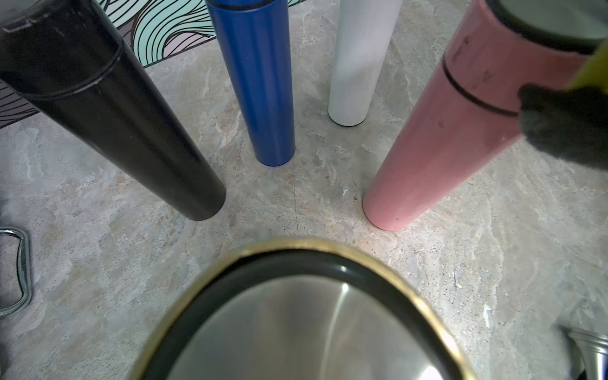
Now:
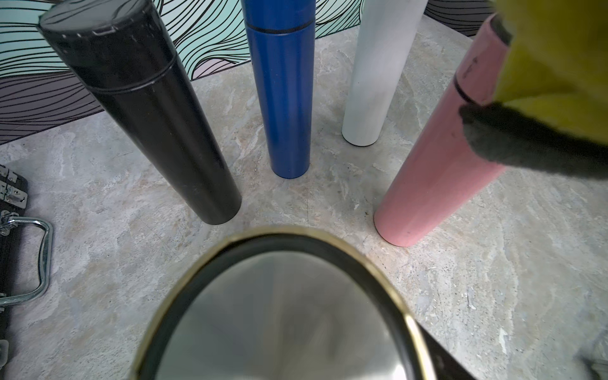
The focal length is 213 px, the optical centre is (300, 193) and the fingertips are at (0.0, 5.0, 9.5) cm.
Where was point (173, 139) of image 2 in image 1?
[136, 142]
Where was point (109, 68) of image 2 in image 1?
[38, 70]
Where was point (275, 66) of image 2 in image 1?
[245, 48]
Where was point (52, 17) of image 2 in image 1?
out of view
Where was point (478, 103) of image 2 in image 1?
[468, 91]
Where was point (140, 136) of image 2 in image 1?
[98, 143]
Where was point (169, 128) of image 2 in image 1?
[129, 131]
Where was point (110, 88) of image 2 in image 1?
[48, 93]
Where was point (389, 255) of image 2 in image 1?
[379, 240]
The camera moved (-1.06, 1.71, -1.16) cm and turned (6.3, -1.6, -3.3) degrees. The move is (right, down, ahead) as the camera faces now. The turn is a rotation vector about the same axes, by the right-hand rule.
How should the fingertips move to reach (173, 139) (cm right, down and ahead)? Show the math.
In image 1: (136, 142)
Lens distortion: small
Without the rotation = (136, 142) rotated by (-6.3, 1.6, 3.3) degrees = (151, 158)
Disparity in x = 151 - 173 = -22 px
Pixels from centre = 151 - 300 = -149 px
Depth = (focal length · move right - pixels from centre · move ahead) / disparity = (213 · (-1.06) - (-149) · (-1.16)) / (-22) = (-225.78 - 172.84) / (-22) = -398.62 / (-22) = 18.1 cm
Right of the camera ≈ -10.7 cm
Down from the camera ≈ -4.4 cm
Offset = (right, down, depth) - fingertips = (-10.7, -4.4, 18.1) - (0.0, 5.0, 9.5) = (-10.7, -9.4, 8.6) cm
Would the fingertips close on that exact spot? no
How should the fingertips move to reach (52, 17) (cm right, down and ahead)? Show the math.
In image 1: out of view, so can't triangulate
Depth ≈ 12.0 cm
Right of the camera ≈ -13.9 cm
Down from the camera ≈ -9.3 cm
Offset = (right, down, depth) - fingertips = (-13.9, -9.3, 12.0) - (0.0, 5.0, 9.5) = (-13.9, -14.3, 2.5) cm
Would the fingertips close on that exact spot? no
